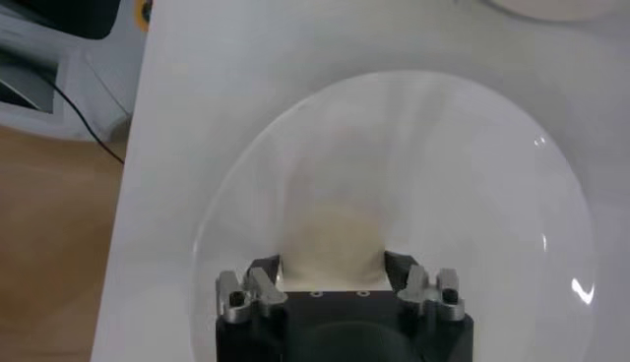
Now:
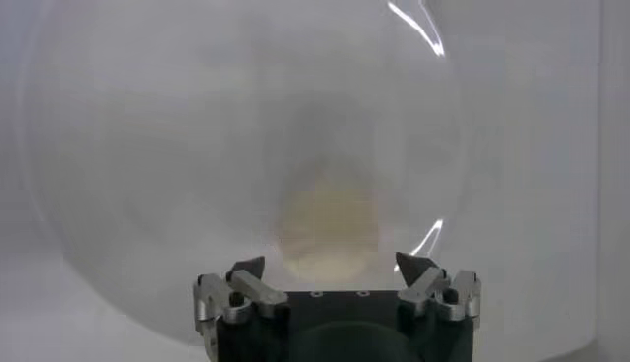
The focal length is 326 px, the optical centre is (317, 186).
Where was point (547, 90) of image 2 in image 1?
out of view
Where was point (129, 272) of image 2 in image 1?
out of view
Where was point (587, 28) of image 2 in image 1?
out of view
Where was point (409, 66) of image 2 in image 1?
[548, 238]
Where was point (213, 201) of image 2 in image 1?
hidden
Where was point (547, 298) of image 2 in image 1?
out of view
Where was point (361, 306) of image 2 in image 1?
on the gripper
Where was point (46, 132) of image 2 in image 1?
[212, 257]
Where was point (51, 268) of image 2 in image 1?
out of view
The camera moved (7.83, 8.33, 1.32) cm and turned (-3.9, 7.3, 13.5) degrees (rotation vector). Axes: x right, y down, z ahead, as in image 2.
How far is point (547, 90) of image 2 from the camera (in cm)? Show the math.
Same point in image 1: out of view, so can't triangulate
Estimated depth ~ 34.0 cm
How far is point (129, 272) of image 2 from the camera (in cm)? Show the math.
Same point in image 1: out of view, so can't triangulate
Estimated depth ~ 22.0 cm
